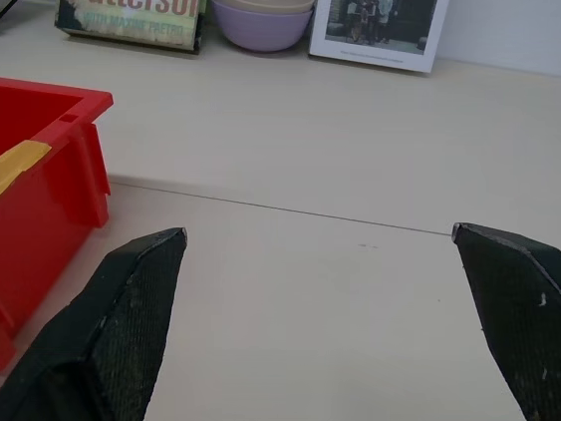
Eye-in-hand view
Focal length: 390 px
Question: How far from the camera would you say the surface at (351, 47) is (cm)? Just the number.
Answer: 53.3

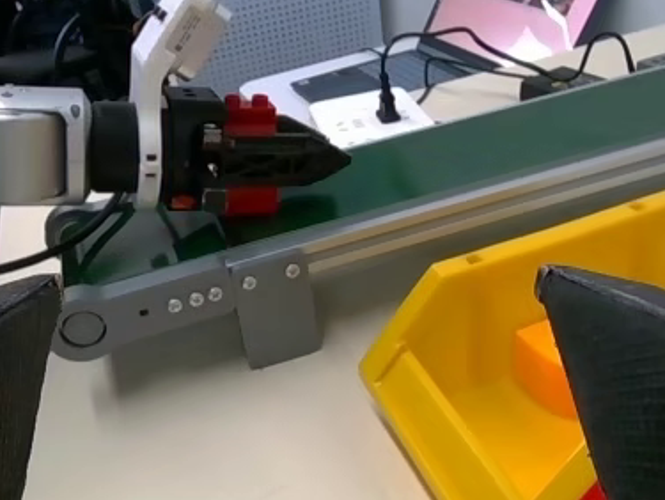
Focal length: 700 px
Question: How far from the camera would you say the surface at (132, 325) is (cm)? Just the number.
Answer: 33.2

